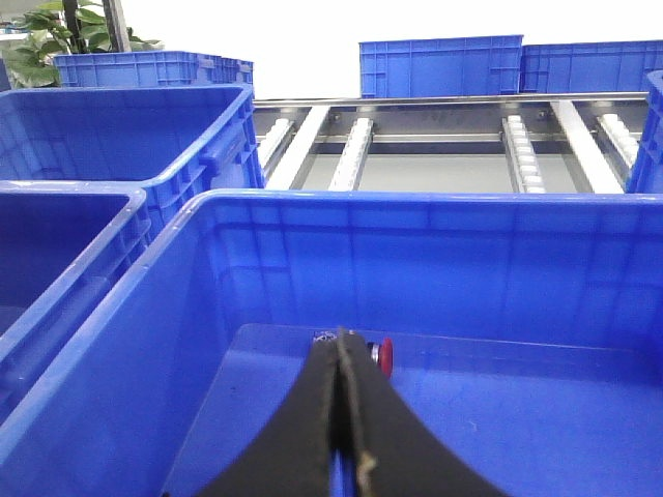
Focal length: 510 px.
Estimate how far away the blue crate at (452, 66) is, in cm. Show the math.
Physical size ≈ 41.8 cm
Edges: (360, 71), (519, 64)
Size in the image = √((519 − 360)² + (71 − 64)²) = 159 px
Distance = focal length × physical size ÷ size in the image = 510 × 41.8 ÷ 159 = 134.1 cm
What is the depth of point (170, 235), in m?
0.42
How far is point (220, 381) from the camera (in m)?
0.49
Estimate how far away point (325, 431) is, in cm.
7.7
